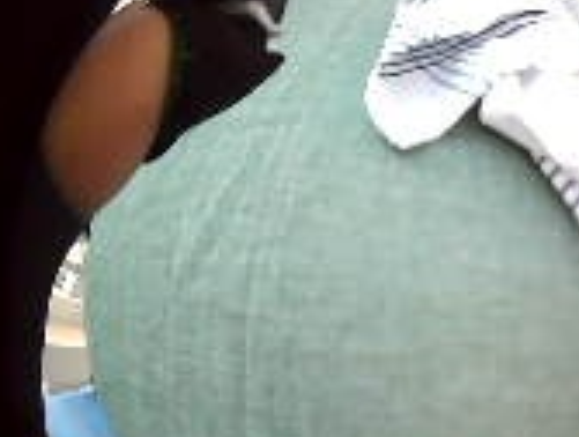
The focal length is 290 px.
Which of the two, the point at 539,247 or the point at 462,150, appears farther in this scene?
the point at 462,150

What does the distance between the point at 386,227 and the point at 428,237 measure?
0.075ft

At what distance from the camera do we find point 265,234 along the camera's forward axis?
0.170 meters

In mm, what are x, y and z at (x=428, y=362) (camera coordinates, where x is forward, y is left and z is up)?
(109, -61, -67)

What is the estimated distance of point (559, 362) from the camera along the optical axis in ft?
0.269

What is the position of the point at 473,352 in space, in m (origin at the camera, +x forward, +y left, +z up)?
(0.103, -0.083, -0.063)

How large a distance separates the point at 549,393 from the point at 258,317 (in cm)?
16.3

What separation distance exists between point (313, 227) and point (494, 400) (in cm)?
13.2

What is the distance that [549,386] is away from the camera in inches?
3.11

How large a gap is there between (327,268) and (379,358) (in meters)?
0.052

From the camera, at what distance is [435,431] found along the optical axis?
0.094m

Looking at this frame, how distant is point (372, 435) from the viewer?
0.105m

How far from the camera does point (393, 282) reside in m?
0.132

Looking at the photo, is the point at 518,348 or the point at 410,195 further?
the point at 410,195

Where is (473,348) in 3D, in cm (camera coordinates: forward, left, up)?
(10.4, -8.3, -6.2)

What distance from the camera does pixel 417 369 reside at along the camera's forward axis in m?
0.110

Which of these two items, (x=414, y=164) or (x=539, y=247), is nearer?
(x=539, y=247)

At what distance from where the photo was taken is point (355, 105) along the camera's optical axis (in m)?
0.190

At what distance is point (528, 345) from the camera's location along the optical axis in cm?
9.3

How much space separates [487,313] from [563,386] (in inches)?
2.50

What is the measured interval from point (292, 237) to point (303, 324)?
4.7 centimetres
